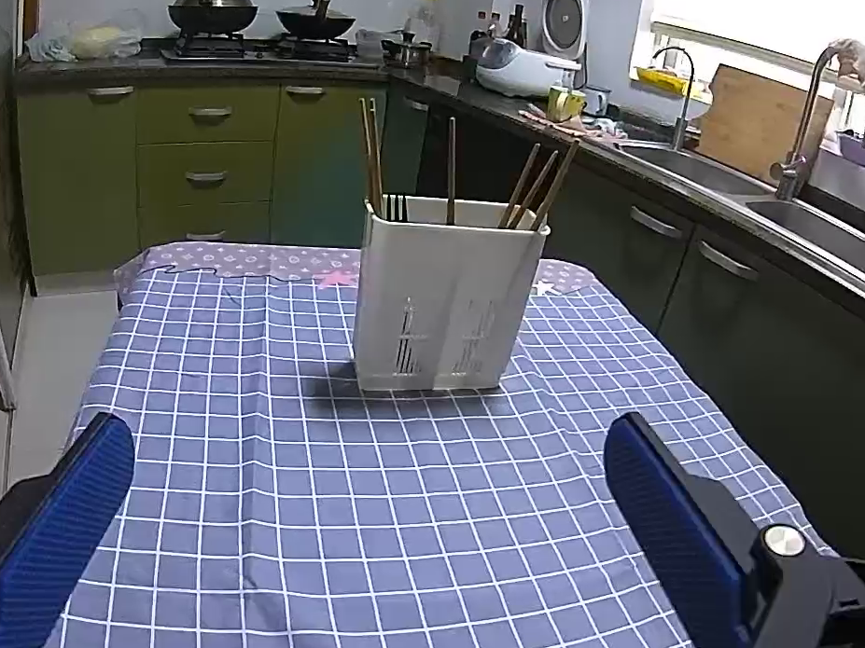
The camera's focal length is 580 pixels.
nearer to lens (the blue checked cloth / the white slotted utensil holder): the blue checked cloth
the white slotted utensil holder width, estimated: 14.1 centimetres
